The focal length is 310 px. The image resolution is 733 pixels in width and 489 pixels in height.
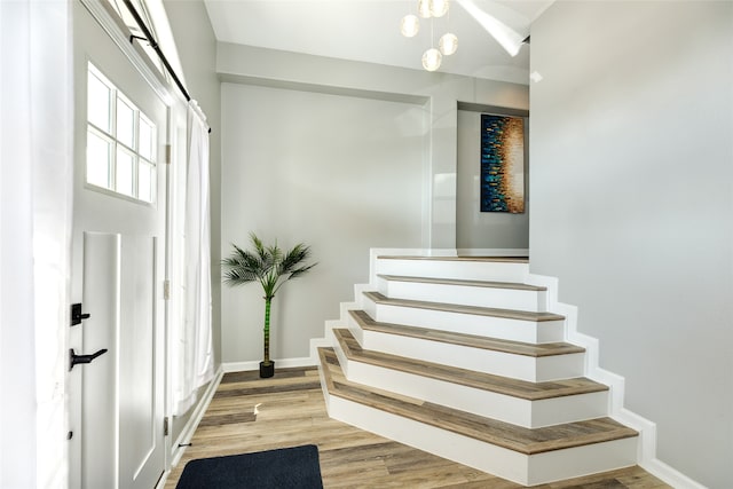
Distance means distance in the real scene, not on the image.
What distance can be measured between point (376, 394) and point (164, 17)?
2592mm

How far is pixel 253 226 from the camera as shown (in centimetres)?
314

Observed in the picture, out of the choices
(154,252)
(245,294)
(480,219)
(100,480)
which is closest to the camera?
(100,480)

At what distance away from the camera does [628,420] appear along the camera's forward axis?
1803 millimetres

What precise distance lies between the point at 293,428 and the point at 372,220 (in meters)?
2.11

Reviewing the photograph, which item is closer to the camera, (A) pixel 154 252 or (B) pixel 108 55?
(B) pixel 108 55

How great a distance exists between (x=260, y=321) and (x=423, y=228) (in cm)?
204

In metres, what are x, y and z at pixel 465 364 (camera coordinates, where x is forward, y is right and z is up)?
(2.13, 0.68, -0.83)

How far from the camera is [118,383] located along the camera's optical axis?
1272 millimetres

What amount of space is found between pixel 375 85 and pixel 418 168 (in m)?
1.01

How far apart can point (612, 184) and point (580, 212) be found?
0.27 m

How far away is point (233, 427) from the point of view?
2.14 meters

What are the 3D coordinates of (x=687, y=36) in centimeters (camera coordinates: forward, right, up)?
(158, 164, 106)

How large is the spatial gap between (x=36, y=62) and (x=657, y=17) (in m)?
2.68

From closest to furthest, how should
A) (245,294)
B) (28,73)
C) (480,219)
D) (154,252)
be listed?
(28,73), (154,252), (245,294), (480,219)

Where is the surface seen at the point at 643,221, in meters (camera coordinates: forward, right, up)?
(1.77, 1.58, 0.13)

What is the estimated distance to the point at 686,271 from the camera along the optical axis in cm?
156

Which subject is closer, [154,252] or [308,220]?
[154,252]

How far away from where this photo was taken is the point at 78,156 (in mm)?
1021

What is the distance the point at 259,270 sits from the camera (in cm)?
293

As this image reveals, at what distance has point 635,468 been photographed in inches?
67.7

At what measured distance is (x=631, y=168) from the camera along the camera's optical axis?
1843mm

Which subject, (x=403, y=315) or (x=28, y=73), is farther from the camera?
(x=403, y=315)
